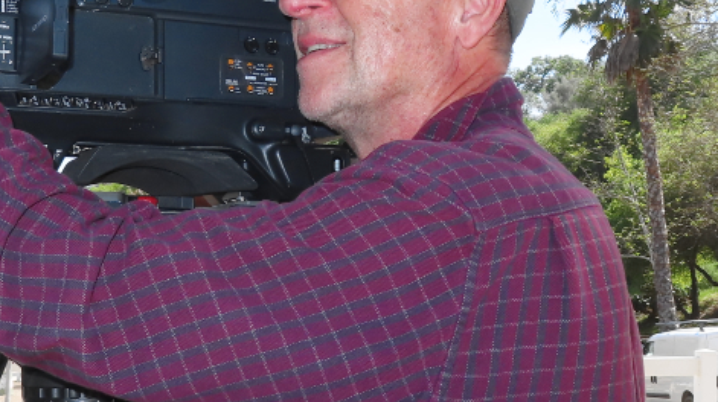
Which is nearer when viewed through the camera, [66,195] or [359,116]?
[66,195]

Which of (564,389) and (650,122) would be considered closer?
(564,389)

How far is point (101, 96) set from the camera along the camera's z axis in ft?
4.85

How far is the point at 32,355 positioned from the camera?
1036 millimetres

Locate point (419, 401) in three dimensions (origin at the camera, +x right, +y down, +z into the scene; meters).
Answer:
(0.06, 0.20, 1.11)

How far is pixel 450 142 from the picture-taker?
1.27 metres

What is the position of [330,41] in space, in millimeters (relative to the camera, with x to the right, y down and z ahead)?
(-39, -208, 1421)

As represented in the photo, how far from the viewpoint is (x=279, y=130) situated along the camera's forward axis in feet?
5.32

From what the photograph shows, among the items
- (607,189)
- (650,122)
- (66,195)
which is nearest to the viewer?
(66,195)

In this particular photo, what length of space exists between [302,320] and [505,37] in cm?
62

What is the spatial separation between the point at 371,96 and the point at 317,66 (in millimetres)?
84

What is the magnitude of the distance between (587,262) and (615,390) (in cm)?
15

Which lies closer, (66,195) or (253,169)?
(66,195)

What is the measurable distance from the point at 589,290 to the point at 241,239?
1.23 feet

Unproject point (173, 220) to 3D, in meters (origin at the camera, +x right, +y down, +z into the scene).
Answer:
(-0.19, 0.02, 1.09)

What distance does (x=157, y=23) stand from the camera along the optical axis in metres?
1.53

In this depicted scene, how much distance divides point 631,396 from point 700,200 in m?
28.8

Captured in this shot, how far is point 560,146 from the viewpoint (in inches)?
1427

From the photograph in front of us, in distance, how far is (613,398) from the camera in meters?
1.21

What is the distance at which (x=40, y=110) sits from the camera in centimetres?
143

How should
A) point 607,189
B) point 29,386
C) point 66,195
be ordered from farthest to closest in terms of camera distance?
point 607,189, point 29,386, point 66,195

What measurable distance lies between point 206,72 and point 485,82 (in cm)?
40

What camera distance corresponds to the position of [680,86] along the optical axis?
2829 centimetres
